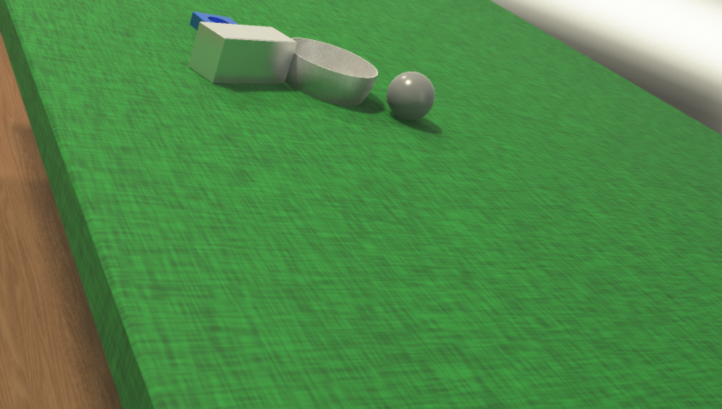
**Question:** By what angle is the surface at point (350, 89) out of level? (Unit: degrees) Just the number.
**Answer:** 83

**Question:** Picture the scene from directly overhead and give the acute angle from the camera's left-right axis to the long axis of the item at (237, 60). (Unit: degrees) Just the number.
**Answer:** 48

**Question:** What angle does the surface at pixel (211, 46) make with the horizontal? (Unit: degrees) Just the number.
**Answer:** 90

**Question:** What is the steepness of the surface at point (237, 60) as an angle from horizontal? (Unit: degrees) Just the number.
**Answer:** 90

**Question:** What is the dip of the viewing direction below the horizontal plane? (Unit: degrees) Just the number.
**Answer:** 23

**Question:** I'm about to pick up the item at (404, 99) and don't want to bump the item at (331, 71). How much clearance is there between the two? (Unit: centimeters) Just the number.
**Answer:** 1.3

